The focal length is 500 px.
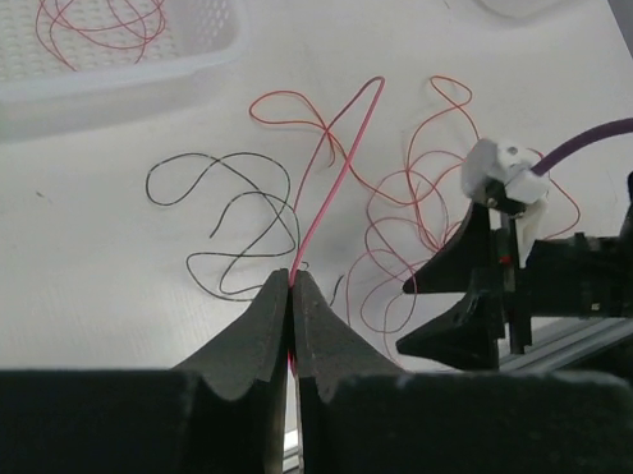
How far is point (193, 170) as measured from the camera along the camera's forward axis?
0.49 metres

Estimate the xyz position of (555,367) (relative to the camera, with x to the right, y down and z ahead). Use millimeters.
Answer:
(272, 148, 584)

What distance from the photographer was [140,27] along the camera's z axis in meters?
0.49

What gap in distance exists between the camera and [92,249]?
44.3 cm

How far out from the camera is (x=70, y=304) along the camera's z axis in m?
0.43

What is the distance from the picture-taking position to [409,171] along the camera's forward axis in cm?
57.1

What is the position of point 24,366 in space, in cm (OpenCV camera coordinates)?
(-24.3, 10.8, 40.8)

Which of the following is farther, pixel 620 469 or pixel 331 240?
pixel 331 240

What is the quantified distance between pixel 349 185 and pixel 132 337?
0.27 metres

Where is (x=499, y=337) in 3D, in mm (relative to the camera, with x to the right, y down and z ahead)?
(123, 68, 344)

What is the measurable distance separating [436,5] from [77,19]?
429 mm

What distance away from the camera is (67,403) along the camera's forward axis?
0.105ft

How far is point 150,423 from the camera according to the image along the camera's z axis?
0.03m

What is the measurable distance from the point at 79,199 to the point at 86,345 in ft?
0.43

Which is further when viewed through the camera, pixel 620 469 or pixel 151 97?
pixel 151 97

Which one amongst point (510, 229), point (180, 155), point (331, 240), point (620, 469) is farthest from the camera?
point (331, 240)

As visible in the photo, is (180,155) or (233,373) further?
(180,155)

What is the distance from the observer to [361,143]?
0.56m

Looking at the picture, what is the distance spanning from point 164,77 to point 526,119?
46.4 centimetres

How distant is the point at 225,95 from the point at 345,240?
197 millimetres

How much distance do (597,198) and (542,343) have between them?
21.3 cm

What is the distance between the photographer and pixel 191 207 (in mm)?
480

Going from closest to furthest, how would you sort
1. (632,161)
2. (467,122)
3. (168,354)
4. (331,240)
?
1. (168,354)
2. (331,240)
3. (467,122)
4. (632,161)
